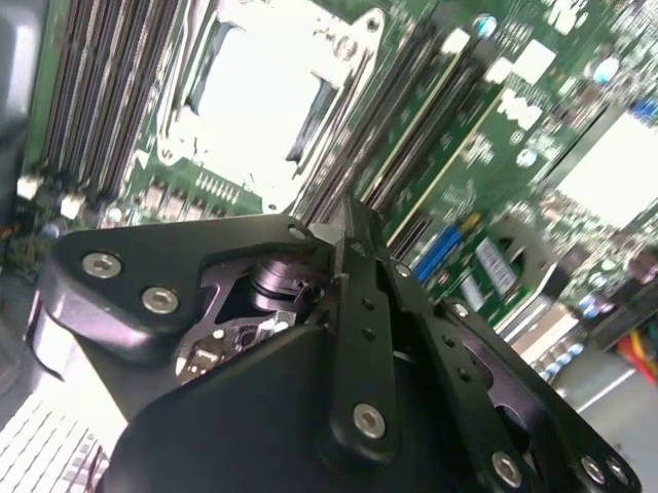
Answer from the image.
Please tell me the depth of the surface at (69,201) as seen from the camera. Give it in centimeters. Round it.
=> 19 cm
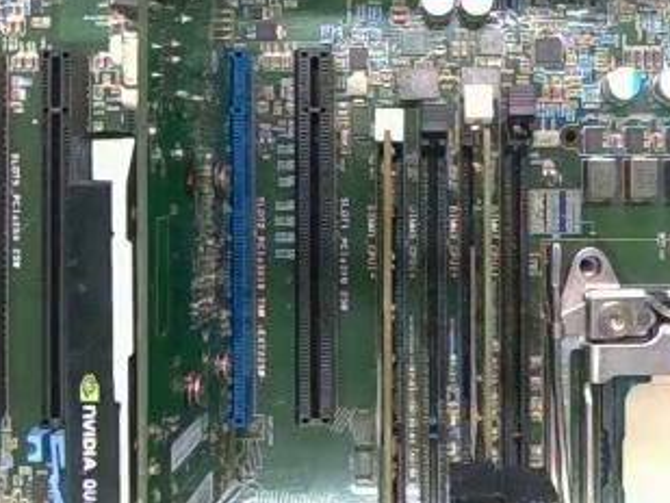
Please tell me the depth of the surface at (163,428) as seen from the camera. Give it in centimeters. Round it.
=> 16 cm
